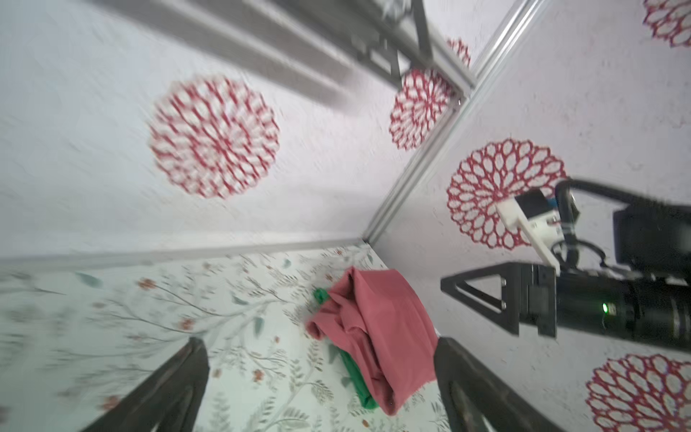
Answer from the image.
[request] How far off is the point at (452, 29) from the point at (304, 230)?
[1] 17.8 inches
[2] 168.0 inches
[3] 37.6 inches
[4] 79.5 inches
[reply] [1] 17.8 inches
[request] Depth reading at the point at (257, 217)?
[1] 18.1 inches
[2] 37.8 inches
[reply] [1] 18.1 inches
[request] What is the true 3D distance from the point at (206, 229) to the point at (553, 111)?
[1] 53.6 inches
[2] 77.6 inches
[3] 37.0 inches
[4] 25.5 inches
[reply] [4] 25.5 inches
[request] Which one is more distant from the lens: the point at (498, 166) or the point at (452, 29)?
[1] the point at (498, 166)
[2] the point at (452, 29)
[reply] [1] the point at (498, 166)
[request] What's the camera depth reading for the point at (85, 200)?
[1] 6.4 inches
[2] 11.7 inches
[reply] [2] 11.7 inches
